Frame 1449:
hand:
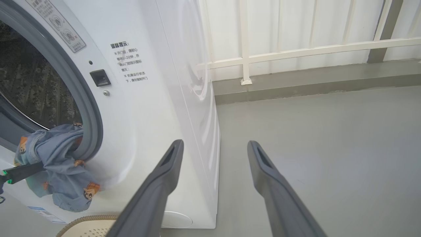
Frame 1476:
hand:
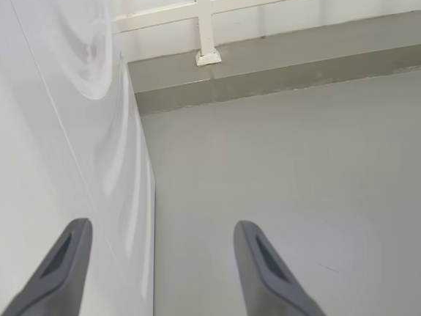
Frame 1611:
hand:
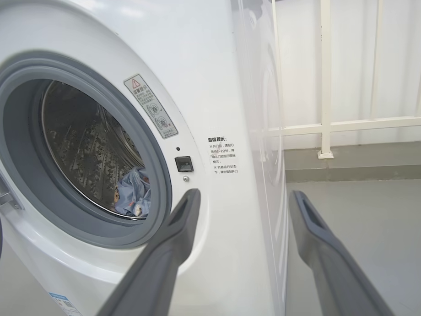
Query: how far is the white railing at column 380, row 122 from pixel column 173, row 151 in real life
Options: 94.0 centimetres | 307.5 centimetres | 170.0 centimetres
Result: 94.0 centimetres
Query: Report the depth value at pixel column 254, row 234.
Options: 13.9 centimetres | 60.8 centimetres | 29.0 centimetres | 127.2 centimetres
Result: 29.0 centimetres
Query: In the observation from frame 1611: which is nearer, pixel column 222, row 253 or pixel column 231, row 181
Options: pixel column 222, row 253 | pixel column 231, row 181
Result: pixel column 231, row 181
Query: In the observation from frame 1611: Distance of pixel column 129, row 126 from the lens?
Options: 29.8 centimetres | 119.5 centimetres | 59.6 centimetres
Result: 29.8 centimetres
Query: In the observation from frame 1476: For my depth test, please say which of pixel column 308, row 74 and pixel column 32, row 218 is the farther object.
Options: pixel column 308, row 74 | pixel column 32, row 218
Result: pixel column 308, row 74
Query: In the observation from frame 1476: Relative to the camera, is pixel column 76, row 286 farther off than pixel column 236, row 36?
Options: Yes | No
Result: No
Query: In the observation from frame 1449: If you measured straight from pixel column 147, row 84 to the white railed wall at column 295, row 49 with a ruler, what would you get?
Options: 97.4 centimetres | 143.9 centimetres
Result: 97.4 centimetres
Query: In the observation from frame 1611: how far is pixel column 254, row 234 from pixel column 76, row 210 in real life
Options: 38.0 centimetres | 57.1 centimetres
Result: 38.0 centimetres
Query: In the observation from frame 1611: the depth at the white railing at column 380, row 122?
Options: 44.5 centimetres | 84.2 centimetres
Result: 84.2 centimetres
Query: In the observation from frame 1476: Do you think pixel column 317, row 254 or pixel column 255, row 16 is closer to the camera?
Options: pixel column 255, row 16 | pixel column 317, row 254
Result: pixel column 317, row 254
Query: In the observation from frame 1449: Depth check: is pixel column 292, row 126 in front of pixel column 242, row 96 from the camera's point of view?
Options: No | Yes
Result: Yes
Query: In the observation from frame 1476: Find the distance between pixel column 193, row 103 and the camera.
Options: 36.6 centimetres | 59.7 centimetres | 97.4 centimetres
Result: 97.4 centimetres
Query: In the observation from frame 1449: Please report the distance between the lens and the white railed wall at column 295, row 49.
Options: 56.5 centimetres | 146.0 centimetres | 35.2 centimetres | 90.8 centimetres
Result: 90.8 centimetres
